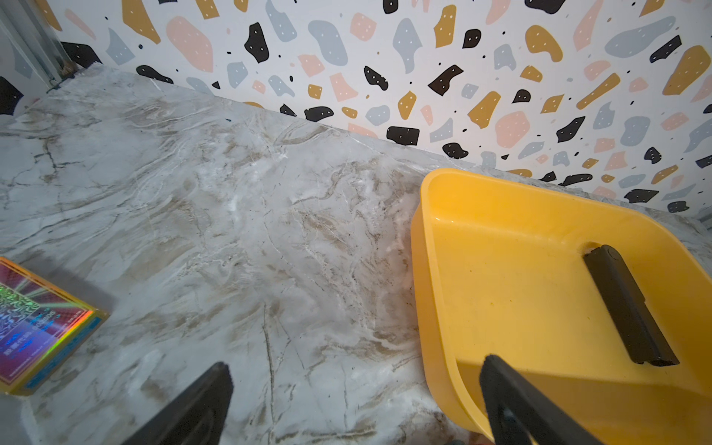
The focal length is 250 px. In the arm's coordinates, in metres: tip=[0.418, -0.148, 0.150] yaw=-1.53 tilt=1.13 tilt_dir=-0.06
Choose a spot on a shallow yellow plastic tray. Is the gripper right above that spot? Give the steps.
Shallow yellow plastic tray: at (508, 297)
Going straight down, the gripper lands at: (313, 404)
Error right in the image ≈ 0.213 m
Error up in the image ≈ 0.100 m
Image right, in the arm's axes = (cos(yaw), sin(yaw)) = (cos(-1.53), sin(-1.53)) = (0.041, -0.999)
Image up, in the arm's axes = (-sin(yaw), cos(yaw)) = (0.999, 0.041)
Move = error right × image right + error up × image up = 0.213 × (0.041, -0.999) + 0.100 × (0.999, 0.041) = (0.109, -0.209) m
New position = tip + move = (0.418, -0.148) + (0.109, -0.209) = (0.527, -0.357) m
Distance to move = √(0.109² + (-0.209)²) = 0.236 m
Lined up (within 0.02 m)? 0.236 ≥ 0.02, so no
